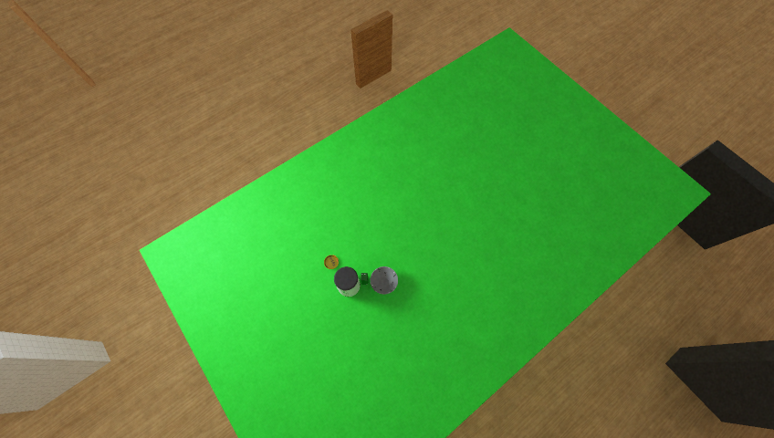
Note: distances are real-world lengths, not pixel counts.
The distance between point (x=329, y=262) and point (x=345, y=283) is 160 millimeters.
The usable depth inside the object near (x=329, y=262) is 6 millimeters.
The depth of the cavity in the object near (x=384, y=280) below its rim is 38 millimeters.
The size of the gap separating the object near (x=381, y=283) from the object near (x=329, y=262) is 125 millimeters.
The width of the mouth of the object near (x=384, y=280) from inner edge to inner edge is 87 millimeters.
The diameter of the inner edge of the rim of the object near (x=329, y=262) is 47 millimeters.
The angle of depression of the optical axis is 68 deg.
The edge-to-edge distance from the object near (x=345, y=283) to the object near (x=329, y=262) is 38 millimeters.
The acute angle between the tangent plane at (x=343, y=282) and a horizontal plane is 1 deg.
